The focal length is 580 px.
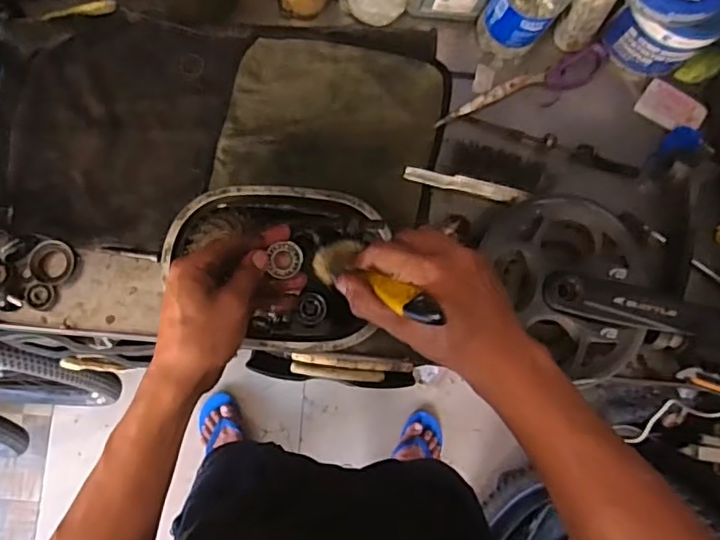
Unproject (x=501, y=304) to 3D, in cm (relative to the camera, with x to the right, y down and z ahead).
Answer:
(9.8, 2.6, 43.3)

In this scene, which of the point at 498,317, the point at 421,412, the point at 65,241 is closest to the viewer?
the point at 498,317

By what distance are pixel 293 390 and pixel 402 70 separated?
3.040 ft

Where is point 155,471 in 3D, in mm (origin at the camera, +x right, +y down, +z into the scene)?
(-146, 142, 389)

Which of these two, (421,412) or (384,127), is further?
(421,412)

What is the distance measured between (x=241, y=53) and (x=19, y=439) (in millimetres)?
918

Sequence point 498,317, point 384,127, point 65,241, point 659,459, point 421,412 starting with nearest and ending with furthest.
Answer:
point 498,317 → point 65,241 → point 384,127 → point 659,459 → point 421,412

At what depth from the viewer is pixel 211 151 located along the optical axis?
588mm

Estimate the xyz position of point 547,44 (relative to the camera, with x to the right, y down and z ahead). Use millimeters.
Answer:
(195, -242, 662)

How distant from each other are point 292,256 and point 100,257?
0.731ft

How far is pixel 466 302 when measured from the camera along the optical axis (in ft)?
1.370

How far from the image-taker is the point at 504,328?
1.393ft

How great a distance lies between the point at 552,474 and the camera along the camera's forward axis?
40.8cm

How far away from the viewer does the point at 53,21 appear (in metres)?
0.578

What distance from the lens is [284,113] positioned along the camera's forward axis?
605 mm

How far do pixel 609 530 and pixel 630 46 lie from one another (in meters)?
0.474

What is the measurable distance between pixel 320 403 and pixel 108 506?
3.389 ft

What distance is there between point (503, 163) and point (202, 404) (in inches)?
39.39

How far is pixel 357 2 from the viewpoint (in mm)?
623

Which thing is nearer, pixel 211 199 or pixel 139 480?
pixel 139 480

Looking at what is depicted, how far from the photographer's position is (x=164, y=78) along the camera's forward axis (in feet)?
1.964

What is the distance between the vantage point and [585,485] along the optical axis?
0.397m
